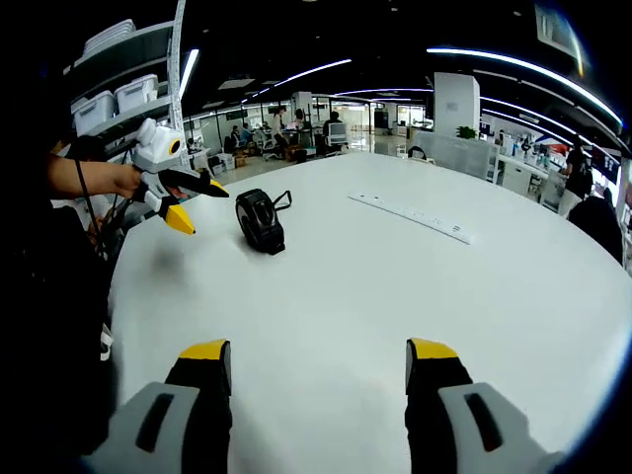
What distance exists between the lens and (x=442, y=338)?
0.549 feet

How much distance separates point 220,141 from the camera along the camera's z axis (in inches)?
200.94

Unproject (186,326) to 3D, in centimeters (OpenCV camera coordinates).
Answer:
(-15.7, 9.8, 19.6)

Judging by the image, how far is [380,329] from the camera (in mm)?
189

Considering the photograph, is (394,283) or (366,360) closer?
(366,360)

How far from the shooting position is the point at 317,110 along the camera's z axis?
529.8 cm

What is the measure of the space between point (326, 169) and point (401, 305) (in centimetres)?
63.0

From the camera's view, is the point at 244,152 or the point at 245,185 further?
the point at 244,152

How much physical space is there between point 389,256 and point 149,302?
0.36 metres

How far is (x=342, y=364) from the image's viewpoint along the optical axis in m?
0.16

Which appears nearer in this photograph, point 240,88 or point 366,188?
point 366,188

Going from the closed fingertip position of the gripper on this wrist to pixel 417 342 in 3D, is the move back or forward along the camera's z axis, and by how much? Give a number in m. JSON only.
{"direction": "back", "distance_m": 0.035}

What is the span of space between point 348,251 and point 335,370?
0.586 feet

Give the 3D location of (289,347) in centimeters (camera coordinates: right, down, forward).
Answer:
(-2.8, 9.9, 18.0)

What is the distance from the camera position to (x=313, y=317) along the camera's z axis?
20.9cm

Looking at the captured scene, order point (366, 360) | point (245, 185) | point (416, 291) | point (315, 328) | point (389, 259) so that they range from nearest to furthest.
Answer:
point (366, 360)
point (315, 328)
point (416, 291)
point (389, 259)
point (245, 185)

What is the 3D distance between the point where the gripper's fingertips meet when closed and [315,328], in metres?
0.08

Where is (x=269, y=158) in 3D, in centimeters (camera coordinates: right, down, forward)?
(-123.9, -209.4, 475.8)

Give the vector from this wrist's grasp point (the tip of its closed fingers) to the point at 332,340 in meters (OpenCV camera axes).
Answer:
(0.008, 0.031, 0.059)

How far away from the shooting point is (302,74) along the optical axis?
13.394 feet

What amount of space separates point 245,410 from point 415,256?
0.28m

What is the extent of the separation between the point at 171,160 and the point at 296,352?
331 millimetres

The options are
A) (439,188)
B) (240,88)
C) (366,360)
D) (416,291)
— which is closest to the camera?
(366,360)

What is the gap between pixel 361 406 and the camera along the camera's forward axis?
12.6 cm

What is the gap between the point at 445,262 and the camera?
26.3cm

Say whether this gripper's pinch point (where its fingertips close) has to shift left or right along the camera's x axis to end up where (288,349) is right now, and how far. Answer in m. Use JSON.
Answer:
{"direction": "left", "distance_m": 0.033}

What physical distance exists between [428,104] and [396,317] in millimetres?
5965
